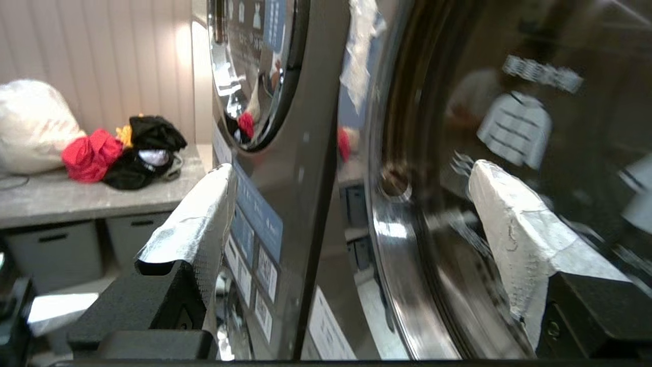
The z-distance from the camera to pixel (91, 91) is 1.41 m.
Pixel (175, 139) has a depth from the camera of 1.36 m.
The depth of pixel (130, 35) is 1.40 m.
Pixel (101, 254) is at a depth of 1.30 m.
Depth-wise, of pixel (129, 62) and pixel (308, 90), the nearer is pixel (308, 90).
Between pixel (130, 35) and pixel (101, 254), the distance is 0.91 m.
